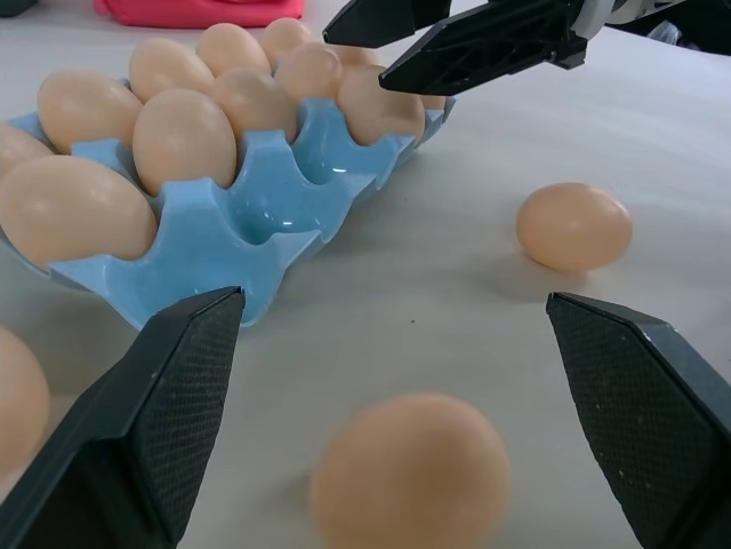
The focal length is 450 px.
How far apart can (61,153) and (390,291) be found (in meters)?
0.14

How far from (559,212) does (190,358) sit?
0.561 feet

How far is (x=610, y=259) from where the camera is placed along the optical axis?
0.20 metres

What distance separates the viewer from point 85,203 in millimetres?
136

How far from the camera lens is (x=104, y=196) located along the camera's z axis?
0.14 meters

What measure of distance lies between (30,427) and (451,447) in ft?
0.33

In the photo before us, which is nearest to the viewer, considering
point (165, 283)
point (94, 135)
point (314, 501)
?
point (314, 501)

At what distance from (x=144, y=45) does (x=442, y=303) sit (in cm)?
18.6

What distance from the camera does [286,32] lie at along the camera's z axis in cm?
26.1

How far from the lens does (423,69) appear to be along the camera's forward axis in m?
0.18

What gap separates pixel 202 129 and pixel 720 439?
0.17 meters

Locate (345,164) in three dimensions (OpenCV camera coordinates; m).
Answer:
(-0.009, -0.053, 0.214)

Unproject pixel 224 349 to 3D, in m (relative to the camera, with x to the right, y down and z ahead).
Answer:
(-0.027, 0.014, 0.088)

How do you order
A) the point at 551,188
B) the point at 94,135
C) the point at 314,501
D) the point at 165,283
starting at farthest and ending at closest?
the point at 551,188
the point at 94,135
the point at 165,283
the point at 314,501

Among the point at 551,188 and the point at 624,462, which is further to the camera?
the point at 551,188

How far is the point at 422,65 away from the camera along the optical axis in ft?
0.60

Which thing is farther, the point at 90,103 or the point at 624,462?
the point at 90,103

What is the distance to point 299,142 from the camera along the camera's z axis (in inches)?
8.24

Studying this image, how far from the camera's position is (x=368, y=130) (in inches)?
8.59

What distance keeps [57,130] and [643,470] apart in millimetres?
212

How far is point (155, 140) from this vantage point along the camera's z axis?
0.545ft

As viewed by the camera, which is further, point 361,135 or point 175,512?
point 361,135

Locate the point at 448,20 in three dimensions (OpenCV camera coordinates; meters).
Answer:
(0.033, -0.099, 0.173)
